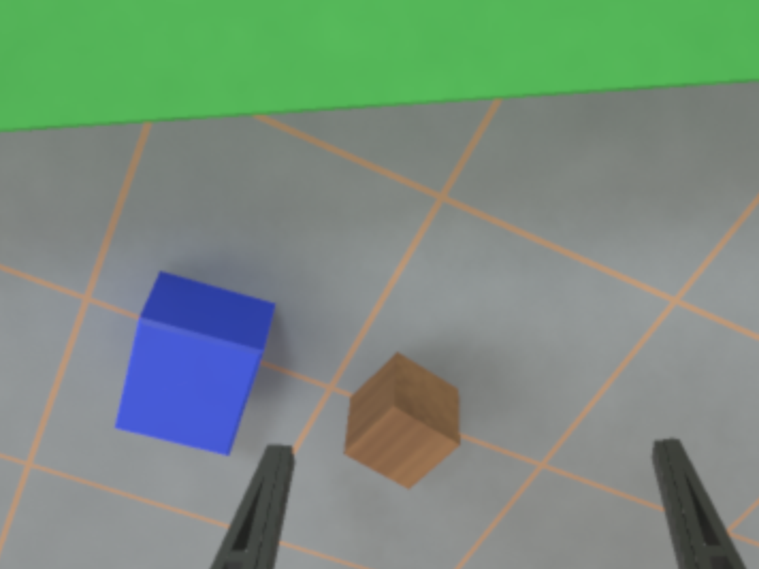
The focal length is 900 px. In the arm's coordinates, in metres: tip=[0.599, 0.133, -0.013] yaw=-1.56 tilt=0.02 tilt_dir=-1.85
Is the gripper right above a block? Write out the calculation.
Block: pixel (404, 420)
Going straight down, the gripper lands at: (466, 303)
Gap right in the picture ~ -0.013 m
Gap up in the picture ~ -0.017 m
Picture right, in the arm's axes = (cos(yaw), sin(yaw)) = (cos(-1.56), sin(-1.56)) = (0.011, -1.000)
Picture up, in the arm's axes = (-sin(yaw), cos(yaw)) = (1.000, 0.011)
Move = gap right * picture right + gap up * picture up = -0.013 * (0.011, -1.000) + (-0.017) * (1.000, 0.011) = (-0.017, 0.013) m
New position = tip + move = (0.599, 0.133) + (-0.017, 0.013) = (0.582, 0.146) m
Length of the move = sqrt((-0.017)**2 + 0.013**2) = 0.021 m
Lined up (within 0.02 m)? 0.021 >= 0.02, so no
